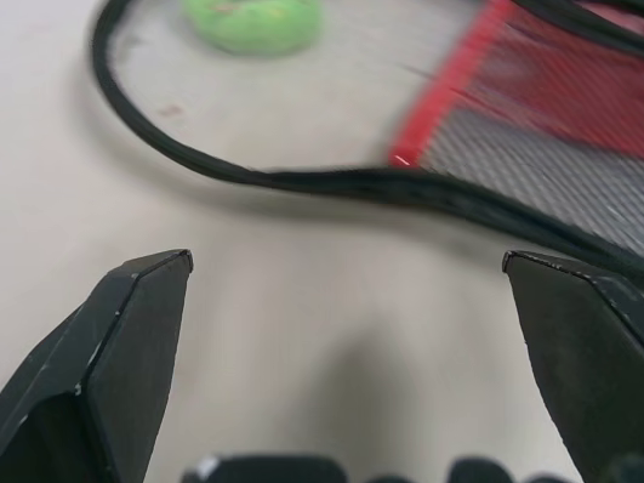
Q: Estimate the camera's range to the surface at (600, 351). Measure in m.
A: 0.073
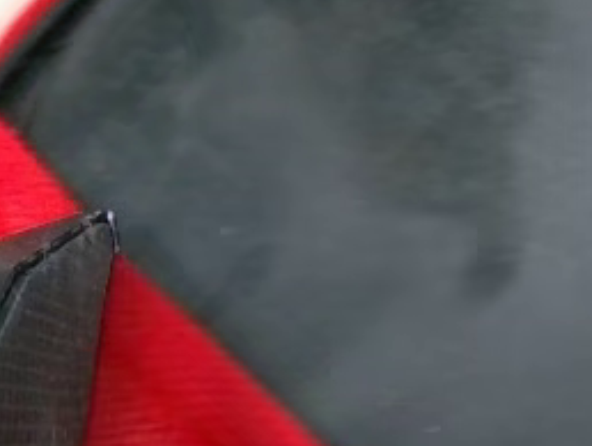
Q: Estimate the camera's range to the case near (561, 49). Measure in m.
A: 0.119
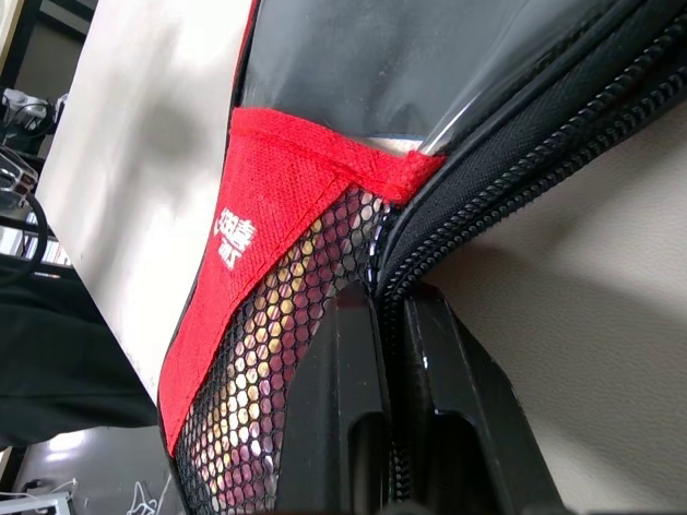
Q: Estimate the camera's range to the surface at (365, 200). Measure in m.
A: 0.095
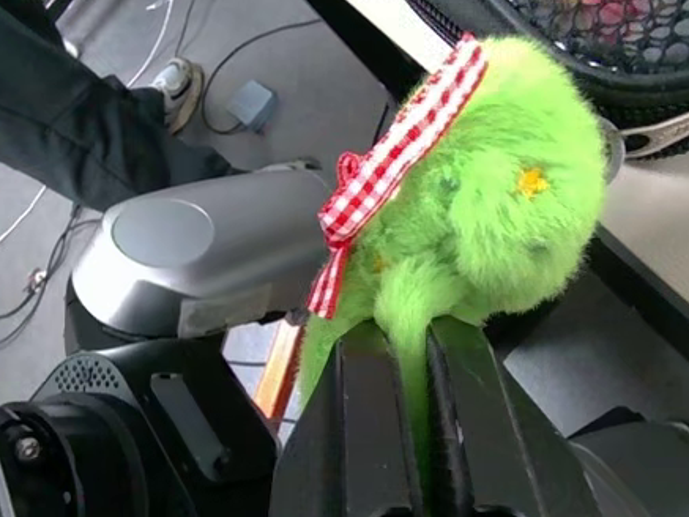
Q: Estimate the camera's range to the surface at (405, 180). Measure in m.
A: 0.089
